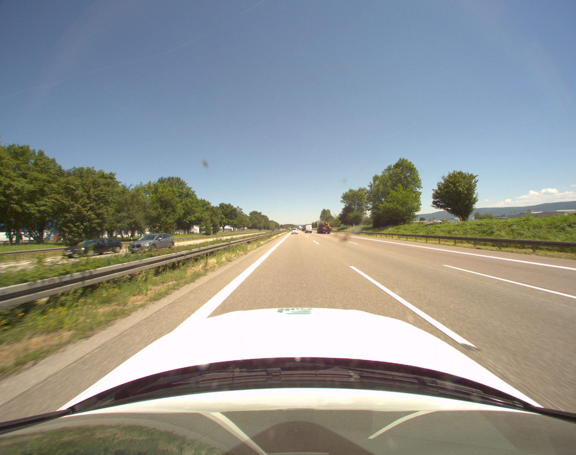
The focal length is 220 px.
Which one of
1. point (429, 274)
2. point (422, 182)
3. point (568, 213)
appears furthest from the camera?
point (422, 182)

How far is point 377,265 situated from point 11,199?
41122mm

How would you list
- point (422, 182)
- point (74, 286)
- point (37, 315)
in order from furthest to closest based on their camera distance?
point (422, 182), point (74, 286), point (37, 315)

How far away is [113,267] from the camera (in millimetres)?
4871

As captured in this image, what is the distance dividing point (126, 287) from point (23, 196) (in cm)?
4350

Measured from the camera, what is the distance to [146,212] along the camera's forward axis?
38.1 m

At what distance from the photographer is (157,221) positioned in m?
41.6

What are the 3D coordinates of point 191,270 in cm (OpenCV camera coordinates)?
(-363, 155, 776)

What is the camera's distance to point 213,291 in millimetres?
5274

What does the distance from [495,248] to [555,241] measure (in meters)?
3.71

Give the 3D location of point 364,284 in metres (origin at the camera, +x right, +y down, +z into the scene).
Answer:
(1.92, 1.53, 5.69)

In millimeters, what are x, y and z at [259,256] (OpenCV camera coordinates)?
(-1766, 1657, 11852)

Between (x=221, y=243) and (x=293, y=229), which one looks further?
(x=293, y=229)

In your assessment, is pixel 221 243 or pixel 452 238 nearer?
pixel 221 243

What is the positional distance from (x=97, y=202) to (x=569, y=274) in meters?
39.3

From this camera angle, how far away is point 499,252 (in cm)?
1292

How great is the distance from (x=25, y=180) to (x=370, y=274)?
142 feet

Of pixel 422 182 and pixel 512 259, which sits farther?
pixel 422 182

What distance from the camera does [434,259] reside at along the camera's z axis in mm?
10253

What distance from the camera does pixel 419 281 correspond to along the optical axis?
6030 mm

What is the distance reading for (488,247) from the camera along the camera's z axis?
1552 cm

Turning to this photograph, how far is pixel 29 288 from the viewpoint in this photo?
3287 millimetres

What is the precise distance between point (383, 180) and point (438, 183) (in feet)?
73.6
